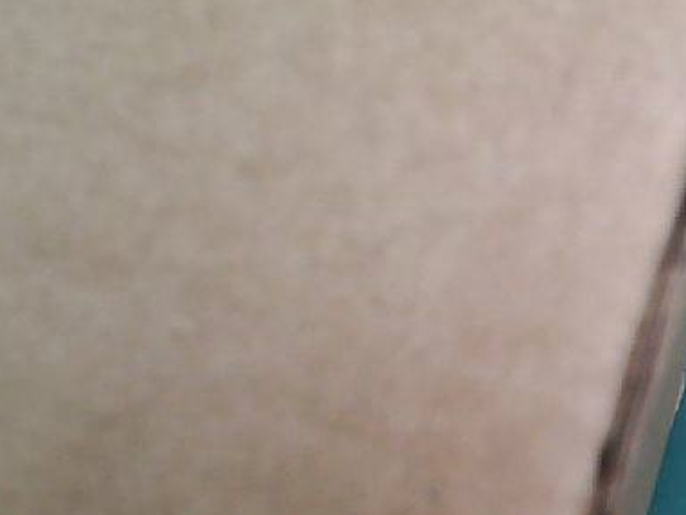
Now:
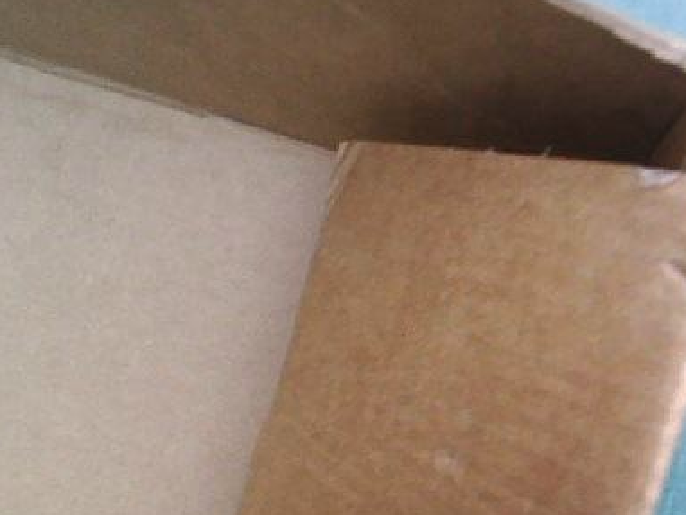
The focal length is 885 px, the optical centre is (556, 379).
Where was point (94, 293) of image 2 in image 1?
out of view
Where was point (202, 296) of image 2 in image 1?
out of view
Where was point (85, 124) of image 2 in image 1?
out of view
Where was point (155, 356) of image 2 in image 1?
out of view
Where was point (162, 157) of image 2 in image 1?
out of view
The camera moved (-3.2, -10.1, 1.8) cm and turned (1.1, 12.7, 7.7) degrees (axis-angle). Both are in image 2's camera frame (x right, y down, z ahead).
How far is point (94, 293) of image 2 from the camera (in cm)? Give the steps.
Same point in image 1: out of view, so can't triangulate
Estimated depth ≈ 20.7 cm
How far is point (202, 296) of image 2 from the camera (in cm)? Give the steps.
Same point in image 1: out of view, so can't triangulate
Estimated depth ≈ 20.8 cm
